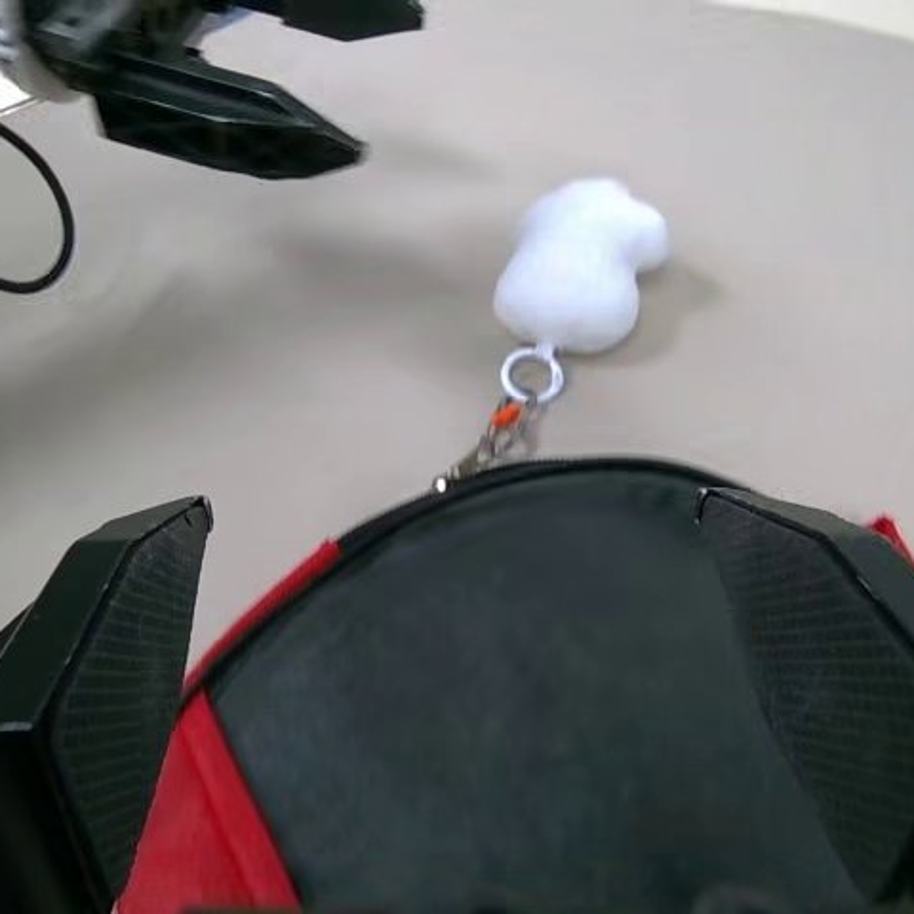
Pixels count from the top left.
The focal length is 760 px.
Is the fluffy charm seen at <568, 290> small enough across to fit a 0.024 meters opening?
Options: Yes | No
No
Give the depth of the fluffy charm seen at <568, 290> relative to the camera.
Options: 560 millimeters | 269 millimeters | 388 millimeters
269 millimeters
